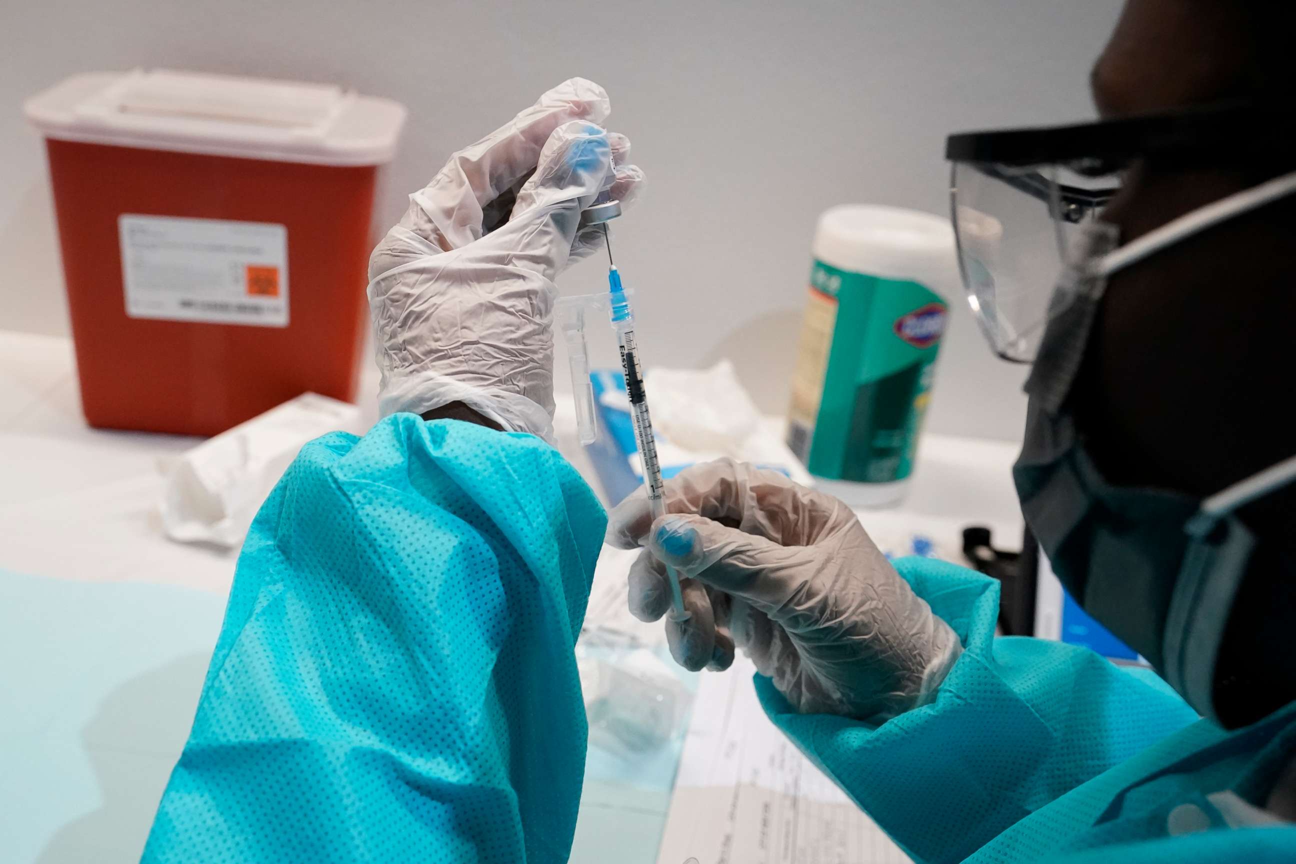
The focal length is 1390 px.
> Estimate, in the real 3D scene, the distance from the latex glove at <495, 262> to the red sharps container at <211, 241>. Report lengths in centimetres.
35.0 cm
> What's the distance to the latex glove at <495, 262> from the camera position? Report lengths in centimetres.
59.4 cm
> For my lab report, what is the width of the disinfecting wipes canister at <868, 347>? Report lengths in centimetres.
8.9 cm
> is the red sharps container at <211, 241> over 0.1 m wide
Yes
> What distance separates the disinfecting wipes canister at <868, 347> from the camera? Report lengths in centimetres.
91.8 cm
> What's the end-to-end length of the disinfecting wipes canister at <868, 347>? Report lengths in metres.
0.199 m
